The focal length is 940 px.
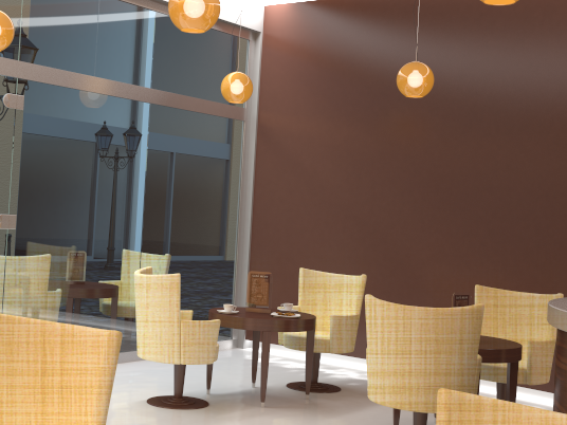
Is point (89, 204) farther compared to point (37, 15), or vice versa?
point (89, 204)

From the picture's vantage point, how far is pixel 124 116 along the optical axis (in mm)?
8733

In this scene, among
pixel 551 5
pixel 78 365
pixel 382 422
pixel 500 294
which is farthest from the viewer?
pixel 551 5

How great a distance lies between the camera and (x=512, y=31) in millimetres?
8624

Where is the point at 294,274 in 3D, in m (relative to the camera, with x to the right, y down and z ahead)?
(0.11, 0.66, 10.02)

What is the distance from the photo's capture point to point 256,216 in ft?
33.9

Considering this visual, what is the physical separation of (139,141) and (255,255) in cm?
210

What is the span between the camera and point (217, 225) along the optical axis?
9.99 metres

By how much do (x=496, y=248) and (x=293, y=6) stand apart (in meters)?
3.48

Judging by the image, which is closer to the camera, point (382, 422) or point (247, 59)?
point (382, 422)

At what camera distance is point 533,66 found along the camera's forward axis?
8.47 metres

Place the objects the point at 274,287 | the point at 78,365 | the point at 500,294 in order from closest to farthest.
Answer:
the point at 78,365
the point at 500,294
the point at 274,287

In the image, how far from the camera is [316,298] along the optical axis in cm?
858

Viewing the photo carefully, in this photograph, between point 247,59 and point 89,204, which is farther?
point 247,59

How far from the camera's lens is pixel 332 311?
8.53m

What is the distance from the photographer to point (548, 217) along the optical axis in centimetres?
831

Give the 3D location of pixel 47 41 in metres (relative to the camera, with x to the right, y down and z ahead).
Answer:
(-2.03, -1.47, 7.91)

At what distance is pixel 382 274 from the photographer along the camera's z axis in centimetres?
941

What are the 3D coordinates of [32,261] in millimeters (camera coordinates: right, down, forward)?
(-2139, 420, 7892)

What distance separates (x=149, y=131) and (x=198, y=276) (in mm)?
1672

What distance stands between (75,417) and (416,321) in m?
2.57

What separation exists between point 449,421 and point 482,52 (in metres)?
6.64

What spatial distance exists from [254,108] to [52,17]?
2978 millimetres
